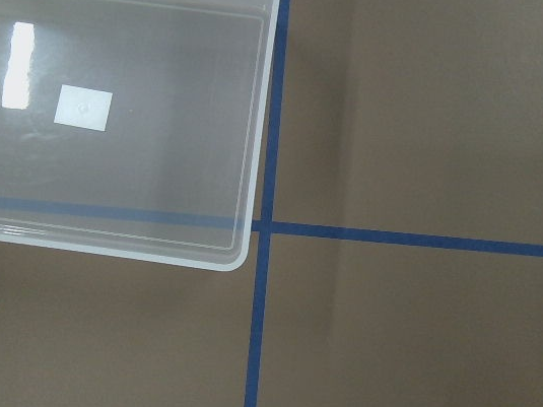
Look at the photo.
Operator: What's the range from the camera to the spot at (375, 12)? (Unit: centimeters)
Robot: roughly 42.9 centimeters
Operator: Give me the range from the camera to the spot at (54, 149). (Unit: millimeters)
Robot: roughly 406 millimeters
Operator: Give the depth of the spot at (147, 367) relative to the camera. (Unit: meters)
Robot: roughly 0.384 meters
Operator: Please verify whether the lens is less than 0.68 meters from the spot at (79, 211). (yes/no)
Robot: yes
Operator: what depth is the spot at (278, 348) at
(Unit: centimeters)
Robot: roughly 38.8 centimeters
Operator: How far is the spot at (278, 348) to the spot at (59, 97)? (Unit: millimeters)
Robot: roughly 287 millimeters
